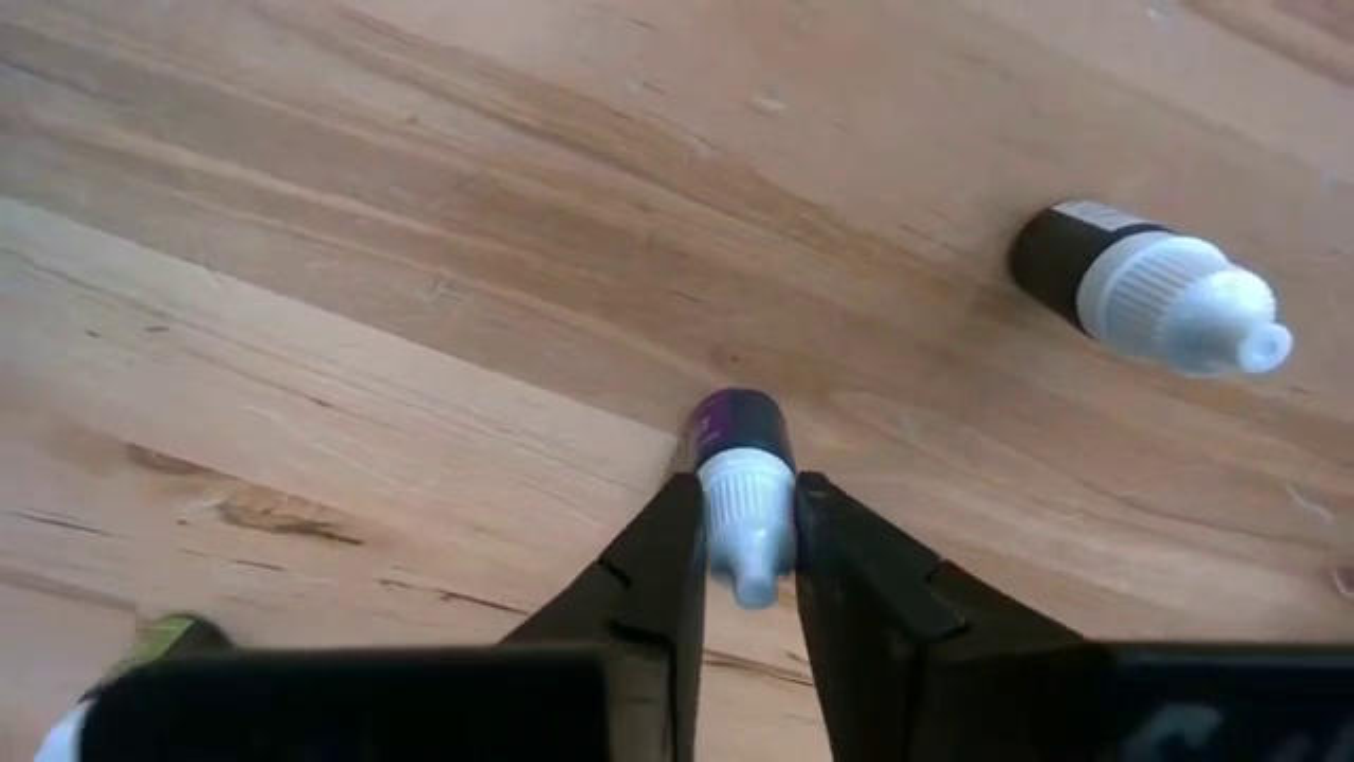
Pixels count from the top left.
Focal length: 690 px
The small bottle at (1139, 282) is approximately 17 millimeters in width.
distance from the small bottle at (1139, 282) to the white cap at (745, 475) is roughly 60 millimeters
